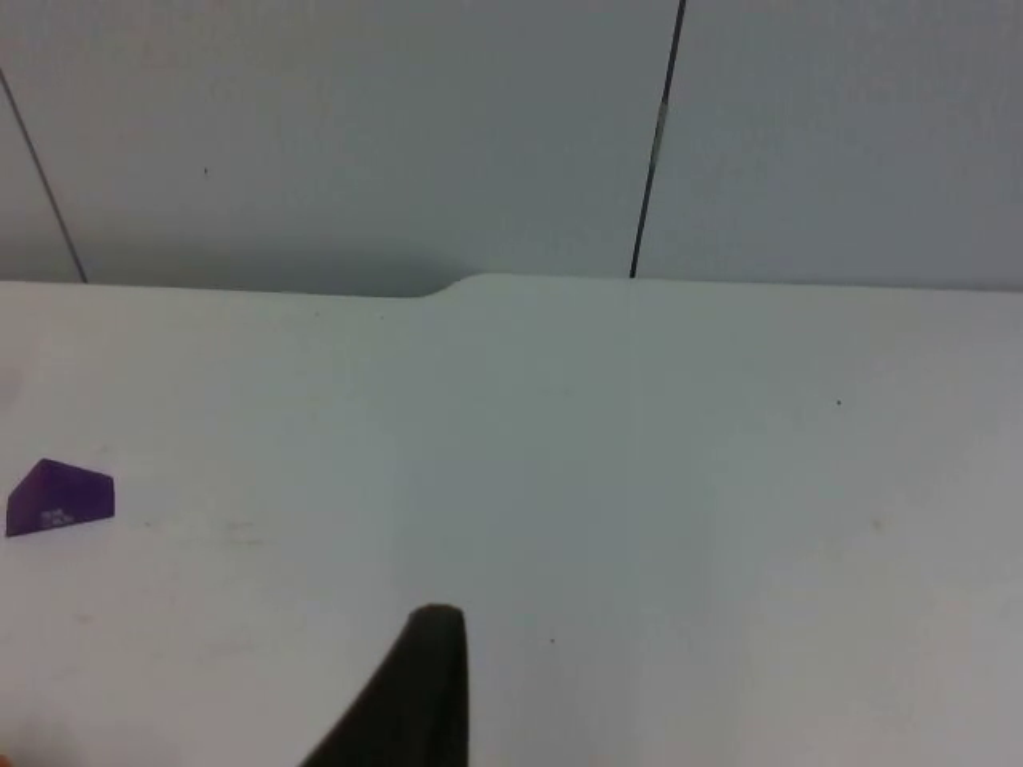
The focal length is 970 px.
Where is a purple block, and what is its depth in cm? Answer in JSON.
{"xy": [58, 494], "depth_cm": 55.8}
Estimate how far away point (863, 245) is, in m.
0.694
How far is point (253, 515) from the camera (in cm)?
57.8
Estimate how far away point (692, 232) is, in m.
0.687
